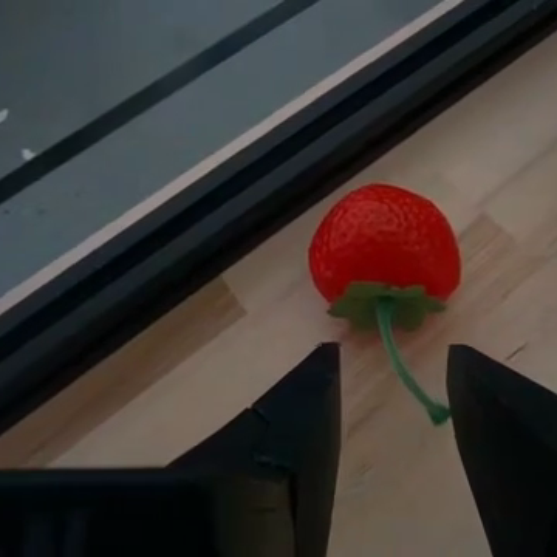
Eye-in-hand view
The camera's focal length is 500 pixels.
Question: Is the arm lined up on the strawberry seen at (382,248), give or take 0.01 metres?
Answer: nope

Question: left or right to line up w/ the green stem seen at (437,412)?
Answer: Right!

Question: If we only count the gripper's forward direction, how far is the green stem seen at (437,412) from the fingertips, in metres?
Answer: 0.02 metres in the pointing direction.

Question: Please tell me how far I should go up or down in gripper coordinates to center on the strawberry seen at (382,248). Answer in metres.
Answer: It's 0.02 metres up.

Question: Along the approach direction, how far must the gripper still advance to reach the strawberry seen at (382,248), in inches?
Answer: About 1 inch, forward only.

